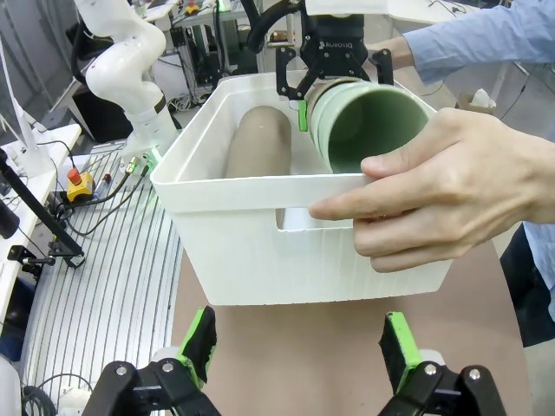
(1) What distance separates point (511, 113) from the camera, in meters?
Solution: 2.16
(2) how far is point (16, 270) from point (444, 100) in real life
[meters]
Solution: 2.84
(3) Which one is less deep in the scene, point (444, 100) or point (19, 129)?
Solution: point (19, 129)
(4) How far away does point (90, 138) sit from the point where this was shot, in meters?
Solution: 2.11
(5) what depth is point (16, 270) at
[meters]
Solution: 0.57
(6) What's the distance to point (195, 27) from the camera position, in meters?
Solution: 2.14
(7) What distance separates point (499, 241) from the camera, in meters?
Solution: 1.45
